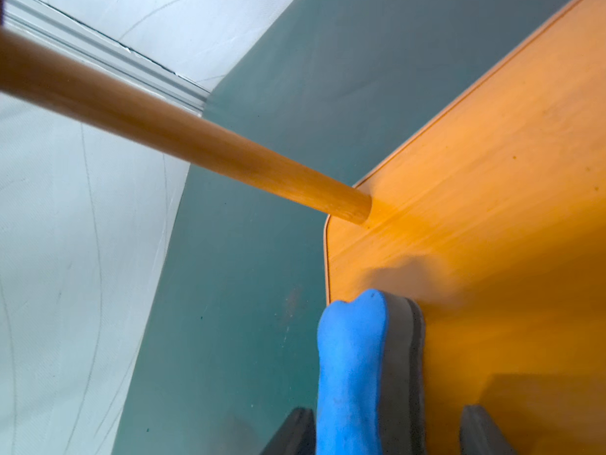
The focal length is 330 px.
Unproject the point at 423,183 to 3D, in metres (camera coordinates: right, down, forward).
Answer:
(0.056, -0.019, 0.145)

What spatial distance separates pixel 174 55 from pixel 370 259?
0.534 m

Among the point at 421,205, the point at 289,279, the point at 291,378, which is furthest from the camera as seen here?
the point at 289,279

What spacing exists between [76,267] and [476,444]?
58.6cm

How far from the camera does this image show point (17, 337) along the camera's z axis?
1.668ft

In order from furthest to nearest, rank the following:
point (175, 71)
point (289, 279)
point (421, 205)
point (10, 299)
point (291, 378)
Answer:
1. point (175, 71)
2. point (10, 299)
3. point (289, 279)
4. point (291, 378)
5. point (421, 205)

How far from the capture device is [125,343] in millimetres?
558

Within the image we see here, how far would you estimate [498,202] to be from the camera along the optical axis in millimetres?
110

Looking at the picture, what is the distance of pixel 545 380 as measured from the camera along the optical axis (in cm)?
8.1

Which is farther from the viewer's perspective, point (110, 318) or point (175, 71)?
point (175, 71)

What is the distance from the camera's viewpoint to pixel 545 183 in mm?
97

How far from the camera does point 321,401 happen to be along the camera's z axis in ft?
0.389

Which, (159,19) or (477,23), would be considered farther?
(159,19)

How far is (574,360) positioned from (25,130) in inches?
25.34

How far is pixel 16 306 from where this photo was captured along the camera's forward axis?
1.675ft

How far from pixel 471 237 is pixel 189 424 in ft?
0.953

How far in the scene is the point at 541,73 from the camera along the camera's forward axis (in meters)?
0.110

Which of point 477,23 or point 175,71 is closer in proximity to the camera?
point 477,23

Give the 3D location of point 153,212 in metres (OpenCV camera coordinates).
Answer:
(-0.227, -0.020, 0.590)

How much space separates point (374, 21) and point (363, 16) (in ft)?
0.067

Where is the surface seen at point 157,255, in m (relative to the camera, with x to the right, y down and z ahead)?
(-0.221, 0.044, 0.586)

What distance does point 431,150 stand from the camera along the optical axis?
0.146m

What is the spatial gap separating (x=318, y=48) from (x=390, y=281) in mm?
226
